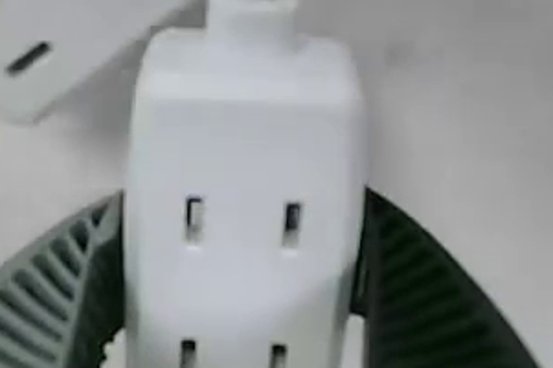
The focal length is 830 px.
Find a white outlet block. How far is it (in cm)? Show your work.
Pixel: (245, 238)
Edges: (124, 187), (365, 198)
Apparent size = √((365 − 124)² + (198 − 187)²) = 241 px
True size ≈ 3.1 cm
Distance = focal length × true size ÷ apparent size = 830 × 3.1 ÷ 241 = 10.7 cm
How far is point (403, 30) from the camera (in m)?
0.135
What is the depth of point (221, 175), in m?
0.104
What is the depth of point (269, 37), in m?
0.106
